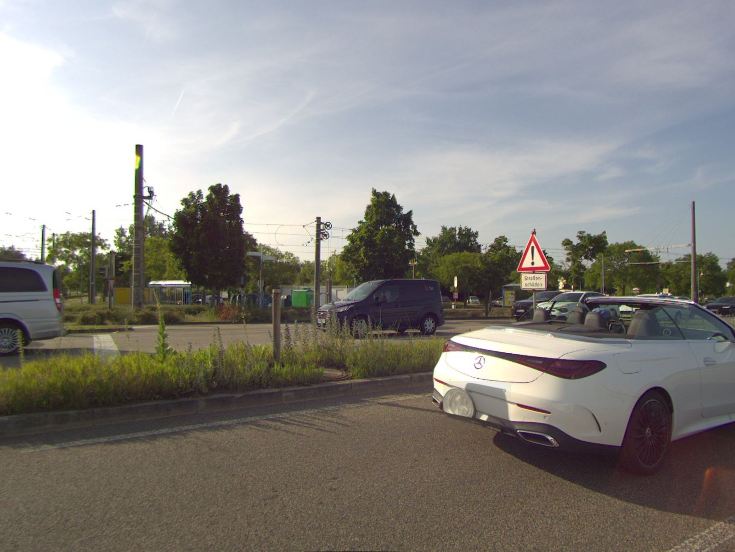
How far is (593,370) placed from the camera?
3.36 m

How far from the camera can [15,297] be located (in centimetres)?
914

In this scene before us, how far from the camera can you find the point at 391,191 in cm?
3336

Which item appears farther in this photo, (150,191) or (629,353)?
(150,191)

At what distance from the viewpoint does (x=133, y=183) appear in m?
27.8

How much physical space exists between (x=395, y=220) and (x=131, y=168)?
17.2 m

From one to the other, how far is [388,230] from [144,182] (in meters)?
15.6

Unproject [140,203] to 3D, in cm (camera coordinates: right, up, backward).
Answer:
(-1428, 438, -2812)

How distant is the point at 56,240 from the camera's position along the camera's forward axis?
52.9 meters

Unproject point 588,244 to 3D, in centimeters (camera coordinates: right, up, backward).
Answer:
(1836, 252, -3805)

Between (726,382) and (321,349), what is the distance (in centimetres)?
491

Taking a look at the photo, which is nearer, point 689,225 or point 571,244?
point 571,244

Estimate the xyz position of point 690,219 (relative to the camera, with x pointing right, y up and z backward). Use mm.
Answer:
(36323, 6088, -51809)

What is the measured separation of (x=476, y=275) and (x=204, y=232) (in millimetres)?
18295

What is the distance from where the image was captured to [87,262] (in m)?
55.0

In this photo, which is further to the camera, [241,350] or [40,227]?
[40,227]

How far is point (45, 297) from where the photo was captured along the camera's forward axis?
9453mm

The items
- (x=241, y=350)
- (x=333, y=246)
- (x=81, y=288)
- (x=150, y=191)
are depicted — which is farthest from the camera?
(x=333, y=246)

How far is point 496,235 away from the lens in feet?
124

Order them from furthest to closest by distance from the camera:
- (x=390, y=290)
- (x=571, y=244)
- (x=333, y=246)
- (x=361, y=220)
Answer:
1. (x=333, y=246)
2. (x=571, y=244)
3. (x=361, y=220)
4. (x=390, y=290)

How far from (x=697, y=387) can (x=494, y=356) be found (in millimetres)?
2418

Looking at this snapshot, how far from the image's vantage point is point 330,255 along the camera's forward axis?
253ft

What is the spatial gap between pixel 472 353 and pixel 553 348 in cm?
70
